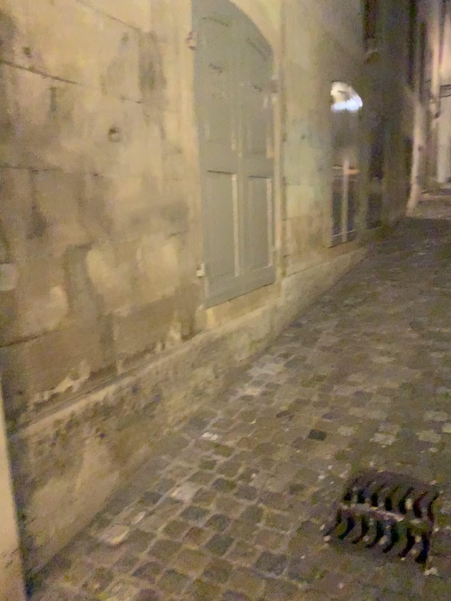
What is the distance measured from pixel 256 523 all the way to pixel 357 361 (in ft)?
5.54

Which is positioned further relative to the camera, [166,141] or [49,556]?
[166,141]

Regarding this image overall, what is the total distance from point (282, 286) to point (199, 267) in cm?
133

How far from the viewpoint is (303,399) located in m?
2.91

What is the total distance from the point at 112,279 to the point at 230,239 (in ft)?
3.79

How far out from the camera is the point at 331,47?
4.78 meters

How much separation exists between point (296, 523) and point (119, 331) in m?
1.07

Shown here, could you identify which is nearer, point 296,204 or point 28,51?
point 28,51

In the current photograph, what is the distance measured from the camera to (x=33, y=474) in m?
1.75

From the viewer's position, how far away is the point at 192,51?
260 cm

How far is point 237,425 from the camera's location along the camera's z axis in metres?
2.66

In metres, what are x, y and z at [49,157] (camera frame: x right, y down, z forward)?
(-0.62, -0.49, 1.77)

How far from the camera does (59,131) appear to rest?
1.80m

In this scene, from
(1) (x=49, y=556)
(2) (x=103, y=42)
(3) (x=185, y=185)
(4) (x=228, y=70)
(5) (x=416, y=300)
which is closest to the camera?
(1) (x=49, y=556)

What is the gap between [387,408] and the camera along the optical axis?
9.07 ft

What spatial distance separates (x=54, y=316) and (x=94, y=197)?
1.68 feet

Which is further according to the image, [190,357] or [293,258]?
[293,258]

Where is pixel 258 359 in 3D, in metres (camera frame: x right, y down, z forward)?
(0.24, 0.46, 3.49)

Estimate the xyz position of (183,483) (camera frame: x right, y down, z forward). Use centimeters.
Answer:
(-18, 84, 220)

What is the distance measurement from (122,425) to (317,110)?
3554 mm

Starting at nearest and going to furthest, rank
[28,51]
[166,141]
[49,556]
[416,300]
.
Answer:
[28,51]
[49,556]
[166,141]
[416,300]

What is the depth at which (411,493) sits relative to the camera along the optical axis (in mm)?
2115

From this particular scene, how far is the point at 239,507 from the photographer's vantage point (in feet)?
6.70
